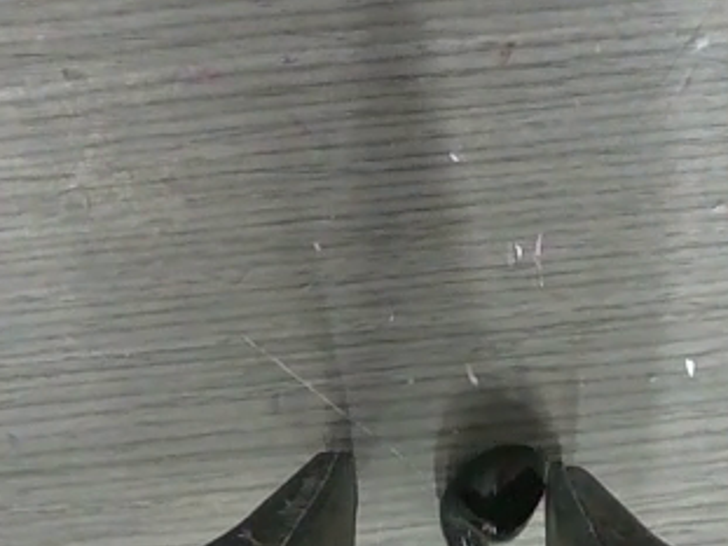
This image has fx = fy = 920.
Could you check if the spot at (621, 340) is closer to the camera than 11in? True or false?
true

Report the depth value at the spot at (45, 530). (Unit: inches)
6.3in

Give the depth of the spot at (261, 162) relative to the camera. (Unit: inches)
5.1in

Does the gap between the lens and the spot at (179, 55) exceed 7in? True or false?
false

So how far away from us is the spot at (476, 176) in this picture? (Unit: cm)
12.9cm

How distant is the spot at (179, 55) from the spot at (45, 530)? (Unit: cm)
8.6cm

